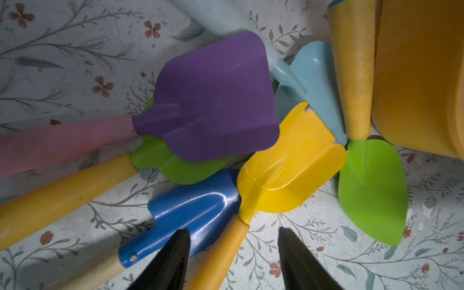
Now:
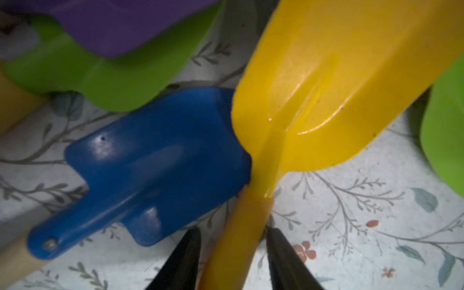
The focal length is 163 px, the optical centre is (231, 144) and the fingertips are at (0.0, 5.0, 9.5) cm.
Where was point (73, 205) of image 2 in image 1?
[144, 233]
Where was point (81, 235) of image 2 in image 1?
[149, 252]
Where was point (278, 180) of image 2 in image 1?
[254, 214]
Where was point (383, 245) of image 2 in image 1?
[328, 264]
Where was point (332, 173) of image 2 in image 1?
[294, 216]
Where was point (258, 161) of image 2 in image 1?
[244, 201]
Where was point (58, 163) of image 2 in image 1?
[135, 206]
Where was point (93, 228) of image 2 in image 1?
[155, 248]
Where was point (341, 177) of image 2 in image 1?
[299, 218]
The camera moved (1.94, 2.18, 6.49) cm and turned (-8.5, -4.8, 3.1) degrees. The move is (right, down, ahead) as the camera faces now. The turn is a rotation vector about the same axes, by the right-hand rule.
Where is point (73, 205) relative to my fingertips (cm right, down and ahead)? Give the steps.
Match in image 1: (144, 233)
Lens distortion: small
With the camera's turn undone = (144, 233) rotated by (8.5, 4.8, -3.1) degrees = (170, 205)
Shift in x = 170 - 73 = 97 px
Pixels from centre = 170 - 231 = -61 px
Depth = (focal length × move right - pixels from centre × move ahead) / shift = (163 × 1.94 - (-61) × 6.49) / 97 = (316.22 - (-395.89)) / 97 = 712.11 / 97 = 7.3 cm
Right of the camera ≈ -7.2 cm
Down from the camera ≈ 2.6 cm
Offset = (right, down, depth) - fingertips = (-7.2, 2.6, 7.3) - (0.0, 5.0, 9.5) = (-7.2, -2.4, -2.2) cm
If I closed now, would that point be between the fingertips? no
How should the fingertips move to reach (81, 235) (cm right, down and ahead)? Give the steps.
Match in image 1: (149, 252)
Lens distortion: small
With the camera's turn undone = (149, 252) rotated by (8.5, 4.8, -3.1) degrees = (176, 221)
Shift in x = 176 - 81 = 95 px
Pixels from centre = 176 - 231 = -55 px
Depth = (focal length × move right - pixels from centre × move ahead) / shift = (163 × 1.94 - (-55) × 6.49) / 95 = (316.22 - (-356.95)) / 95 = 673.17 / 95 = 7.1 cm
Right of the camera ≈ -6.5 cm
Down from the camera ≈ 3.7 cm
Offset = (right, down, depth) - fingertips = (-6.5, 3.7, 7.1) - (0.0, 5.0, 9.5) = (-6.5, -1.3, -2.4) cm
If I closed now, would that point be between the fingertips? no
